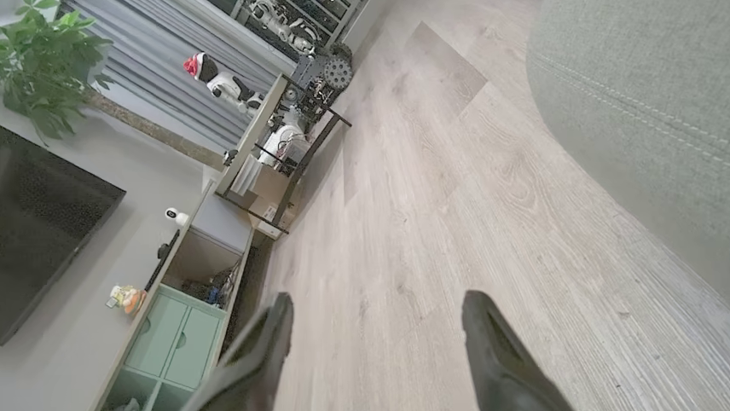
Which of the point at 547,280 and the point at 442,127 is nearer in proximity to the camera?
the point at 547,280

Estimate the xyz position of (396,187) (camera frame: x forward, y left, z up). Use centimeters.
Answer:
(147.9, -10.9, 5.9)

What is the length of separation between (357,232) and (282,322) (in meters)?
1.460

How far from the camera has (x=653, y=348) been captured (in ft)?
1.678

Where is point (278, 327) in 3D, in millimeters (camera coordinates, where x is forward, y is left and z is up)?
(106, 22, -31)

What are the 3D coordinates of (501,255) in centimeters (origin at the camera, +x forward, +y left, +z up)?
(84.4, -27.5, -10.2)

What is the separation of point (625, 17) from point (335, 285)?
4.207 feet

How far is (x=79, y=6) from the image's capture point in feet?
11.905

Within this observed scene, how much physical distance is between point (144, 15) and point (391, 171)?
3.156m

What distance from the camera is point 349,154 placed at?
2.229 m

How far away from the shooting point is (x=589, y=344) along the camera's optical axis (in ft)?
1.923

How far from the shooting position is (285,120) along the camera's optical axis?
11.916 ft

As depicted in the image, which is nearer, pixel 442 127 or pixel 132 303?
pixel 442 127

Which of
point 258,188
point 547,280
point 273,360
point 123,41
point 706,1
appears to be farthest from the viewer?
point 123,41

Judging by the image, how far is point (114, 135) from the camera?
319.9cm

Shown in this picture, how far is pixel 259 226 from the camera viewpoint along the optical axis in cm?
256.8

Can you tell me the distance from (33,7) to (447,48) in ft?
12.111

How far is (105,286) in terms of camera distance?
86.16 inches

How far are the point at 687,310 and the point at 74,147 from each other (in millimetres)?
3392

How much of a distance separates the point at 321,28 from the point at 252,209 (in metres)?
1.960

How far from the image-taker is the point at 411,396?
0.847 metres

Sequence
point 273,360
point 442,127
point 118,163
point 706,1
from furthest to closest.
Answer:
point 118,163
point 442,127
point 706,1
point 273,360

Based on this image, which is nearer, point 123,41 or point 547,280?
point 547,280
